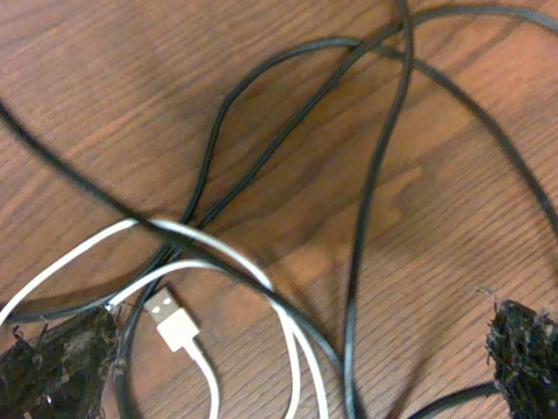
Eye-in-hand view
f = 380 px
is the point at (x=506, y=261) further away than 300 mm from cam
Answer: no
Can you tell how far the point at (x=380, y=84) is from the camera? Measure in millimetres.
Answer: 190 mm
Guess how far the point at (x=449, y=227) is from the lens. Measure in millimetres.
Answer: 174 mm
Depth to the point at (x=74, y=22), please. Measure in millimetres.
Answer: 209 mm
